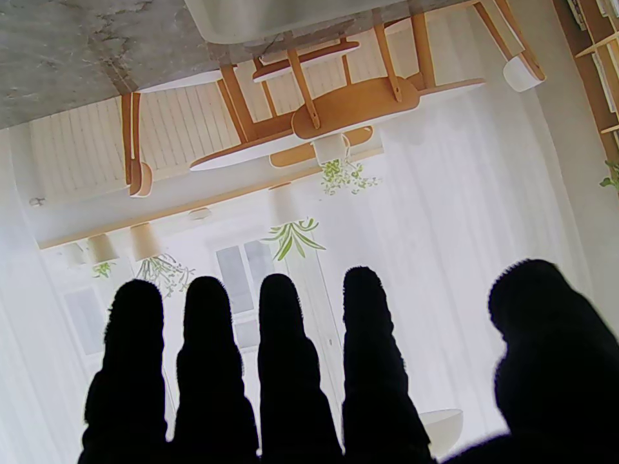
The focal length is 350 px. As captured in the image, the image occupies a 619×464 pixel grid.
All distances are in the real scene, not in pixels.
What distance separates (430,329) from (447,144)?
254mm

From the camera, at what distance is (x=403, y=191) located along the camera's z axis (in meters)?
0.481

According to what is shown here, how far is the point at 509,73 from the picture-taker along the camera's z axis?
48.6 centimetres

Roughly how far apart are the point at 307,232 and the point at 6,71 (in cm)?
35.6

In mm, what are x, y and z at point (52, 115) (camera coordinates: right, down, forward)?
(-350, -158, 474)

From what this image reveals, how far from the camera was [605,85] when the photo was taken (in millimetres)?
482

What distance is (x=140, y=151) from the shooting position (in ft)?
1.581

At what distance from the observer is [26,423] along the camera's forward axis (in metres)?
0.475

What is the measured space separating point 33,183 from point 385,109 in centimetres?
48.7

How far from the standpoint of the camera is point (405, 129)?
484 millimetres

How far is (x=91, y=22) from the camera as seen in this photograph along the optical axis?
0.277 meters

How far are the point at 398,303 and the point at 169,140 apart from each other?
1.265ft

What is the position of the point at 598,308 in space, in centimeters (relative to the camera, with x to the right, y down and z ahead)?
(39.4, 10.4, 47.8)

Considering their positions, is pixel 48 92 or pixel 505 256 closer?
pixel 48 92

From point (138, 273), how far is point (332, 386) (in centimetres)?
31.3

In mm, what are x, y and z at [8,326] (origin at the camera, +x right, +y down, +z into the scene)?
(-408, 128, 468)

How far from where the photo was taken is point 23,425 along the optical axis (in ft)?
1.556

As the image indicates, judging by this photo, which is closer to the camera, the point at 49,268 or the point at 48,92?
the point at 48,92

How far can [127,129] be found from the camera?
47.6 cm

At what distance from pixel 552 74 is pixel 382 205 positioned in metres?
0.297

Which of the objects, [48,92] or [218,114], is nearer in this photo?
[48,92]
